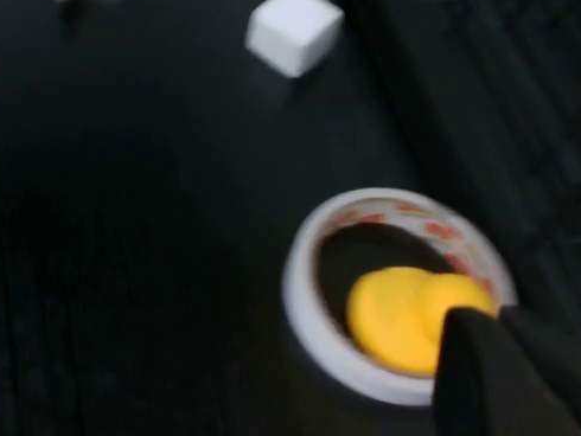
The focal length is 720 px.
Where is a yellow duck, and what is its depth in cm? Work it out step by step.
Position in the image: (401, 316)
Edges: (368, 355), (449, 272)
Apparent size = √((449 − 368)² + (355 − 272)²) = 116 px
Real size ≈ 4.7 cm
Distance from the camera = focal length × real size ÷ apparent size = 720 × 4.7 ÷ 116 = 29.2 cm
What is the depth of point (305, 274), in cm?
30.7
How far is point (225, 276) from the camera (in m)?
0.317
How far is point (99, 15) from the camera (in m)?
0.391
